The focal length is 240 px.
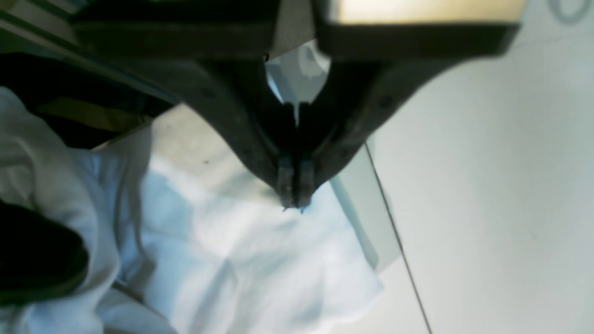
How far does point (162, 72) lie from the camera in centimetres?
5.0

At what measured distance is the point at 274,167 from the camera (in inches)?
3.56

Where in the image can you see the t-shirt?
(260, 269)
